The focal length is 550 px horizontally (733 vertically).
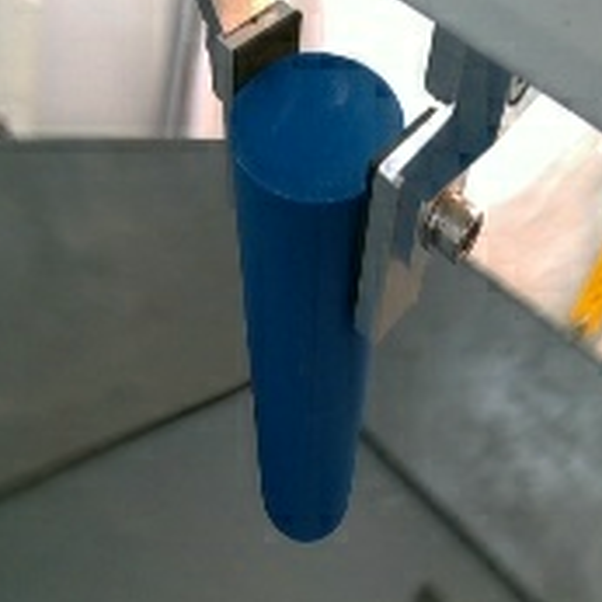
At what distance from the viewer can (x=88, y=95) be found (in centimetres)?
95.3

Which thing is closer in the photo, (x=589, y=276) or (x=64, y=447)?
(x=64, y=447)

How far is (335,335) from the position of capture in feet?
0.45

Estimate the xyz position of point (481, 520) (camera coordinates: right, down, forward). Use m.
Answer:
(0.184, 0.167, 0.547)

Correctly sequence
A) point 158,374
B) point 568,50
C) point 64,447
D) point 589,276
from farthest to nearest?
point 589,276, point 158,374, point 64,447, point 568,50

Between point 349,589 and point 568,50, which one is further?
point 349,589

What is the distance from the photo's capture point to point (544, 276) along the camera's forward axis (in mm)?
687

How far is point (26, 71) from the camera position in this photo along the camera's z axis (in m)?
0.56

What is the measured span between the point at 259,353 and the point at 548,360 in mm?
525

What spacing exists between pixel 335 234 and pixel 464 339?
0.54 metres

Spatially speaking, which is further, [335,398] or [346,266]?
[335,398]

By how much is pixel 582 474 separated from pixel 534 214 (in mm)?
255

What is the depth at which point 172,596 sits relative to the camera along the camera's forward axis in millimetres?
392

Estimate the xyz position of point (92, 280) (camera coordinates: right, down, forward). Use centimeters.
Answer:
(-18.4, -1.4, 47.6)

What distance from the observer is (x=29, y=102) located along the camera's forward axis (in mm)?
571

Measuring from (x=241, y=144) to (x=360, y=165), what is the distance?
0.03m

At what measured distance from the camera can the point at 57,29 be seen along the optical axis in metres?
0.88

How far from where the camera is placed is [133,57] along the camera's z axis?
3.273 feet

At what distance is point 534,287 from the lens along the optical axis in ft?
2.28

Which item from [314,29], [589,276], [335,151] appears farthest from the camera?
[314,29]

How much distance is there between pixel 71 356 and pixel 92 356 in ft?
0.06

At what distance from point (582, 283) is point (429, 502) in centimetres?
28.4

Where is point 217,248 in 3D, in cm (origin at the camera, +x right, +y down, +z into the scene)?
(-9.0, -4.1, 58.7)
